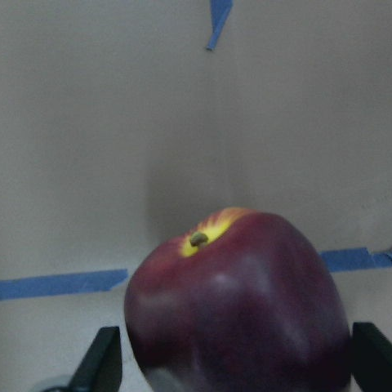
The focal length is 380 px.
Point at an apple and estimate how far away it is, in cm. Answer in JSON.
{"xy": [237, 302], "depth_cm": 12.3}
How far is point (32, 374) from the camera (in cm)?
19.0
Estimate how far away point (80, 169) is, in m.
0.18
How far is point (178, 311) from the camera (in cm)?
12.7
